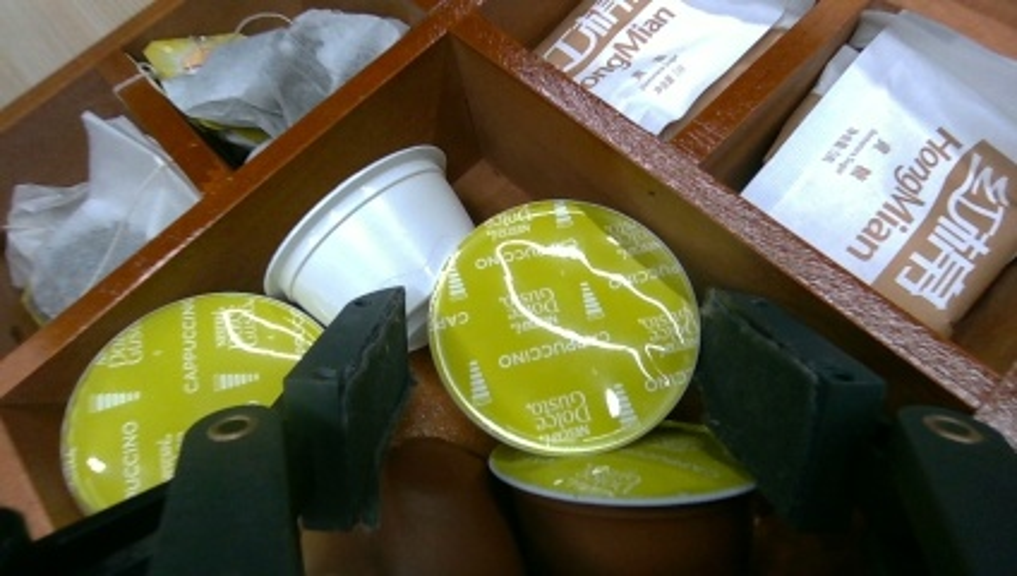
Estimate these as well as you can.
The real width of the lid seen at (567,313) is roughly 44 mm.
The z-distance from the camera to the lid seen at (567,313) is 86 mm.
